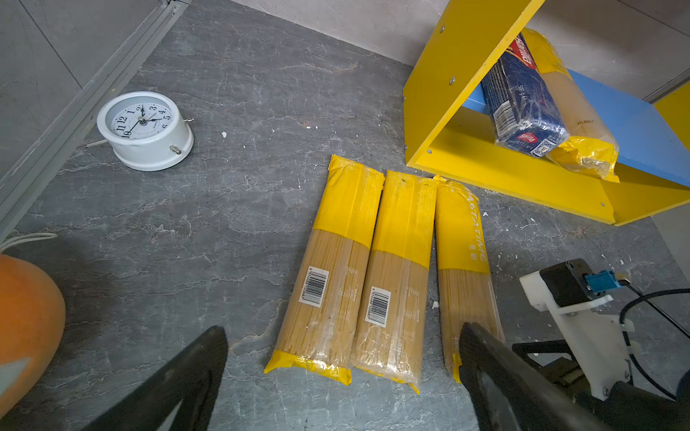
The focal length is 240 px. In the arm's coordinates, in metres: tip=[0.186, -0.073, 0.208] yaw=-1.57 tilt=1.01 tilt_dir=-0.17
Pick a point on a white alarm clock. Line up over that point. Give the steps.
White alarm clock: pixel (145, 129)
Going straight down, the gripper lands at: (295, 350)
Gap right in the image ~ -0.199 m
Gap up in the image ~ 0.216 m
Image right, in the arm's axes = (cos(yaw), sin(yaw)) = (cos(-1.57), sin(-1.57)) = (0.001, -1.000)
Image up, in the arm's axes = (-sin(yaw), cos(yaw)) = (1.000, 0.001)
Move = gap right * image right + gap up * image up = -0.199 * (0.001, -1.000) + 0.216 * (1.000, 0.001) = (0.216, 0.199) m
New position = tip + move = (0.186, -0.073) + (0.216, 0.199) = (0.402, 0.126) m
Length of the move = sqrt(0.216**2 + 0.199**2) = 0.294 m
Lined up before moving (within 0.02 m)? 0.294 >= 0.02, so no
